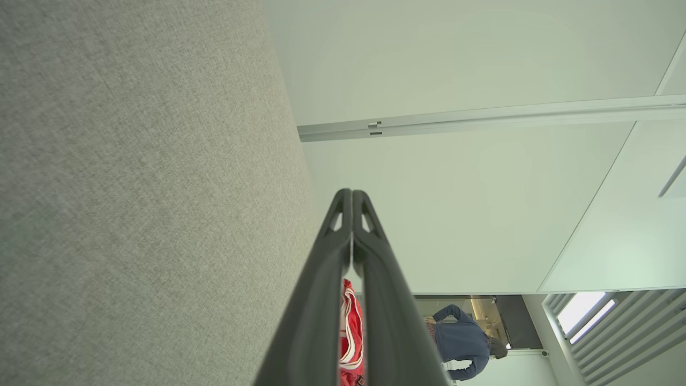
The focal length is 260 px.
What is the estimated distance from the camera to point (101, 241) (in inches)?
4.53

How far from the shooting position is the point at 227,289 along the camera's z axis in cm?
20.1

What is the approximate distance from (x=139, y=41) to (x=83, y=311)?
134 mm

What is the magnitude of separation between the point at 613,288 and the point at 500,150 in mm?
1100

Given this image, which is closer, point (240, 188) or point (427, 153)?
point (240, 188)

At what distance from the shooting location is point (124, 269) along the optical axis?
12.5 centimetres

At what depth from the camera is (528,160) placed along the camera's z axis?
79.7cm

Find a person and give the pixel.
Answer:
(461, 340)

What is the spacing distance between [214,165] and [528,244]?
1.203 meters

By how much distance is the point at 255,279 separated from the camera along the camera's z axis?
240 millimetres

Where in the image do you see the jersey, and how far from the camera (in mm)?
(351,332), 485 mm

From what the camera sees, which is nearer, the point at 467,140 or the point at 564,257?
the point at 467,140

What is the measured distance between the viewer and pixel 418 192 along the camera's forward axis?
89.9 cm

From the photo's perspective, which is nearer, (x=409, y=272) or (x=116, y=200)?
(x=116, y=200)

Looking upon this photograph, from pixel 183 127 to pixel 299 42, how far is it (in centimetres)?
54.2

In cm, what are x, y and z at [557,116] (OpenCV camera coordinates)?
(58.5, -18.6, 70.1)

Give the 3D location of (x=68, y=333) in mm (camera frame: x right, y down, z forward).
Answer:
(-116, 63, 101)

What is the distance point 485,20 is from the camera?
0.564m

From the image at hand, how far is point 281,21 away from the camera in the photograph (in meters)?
0.585
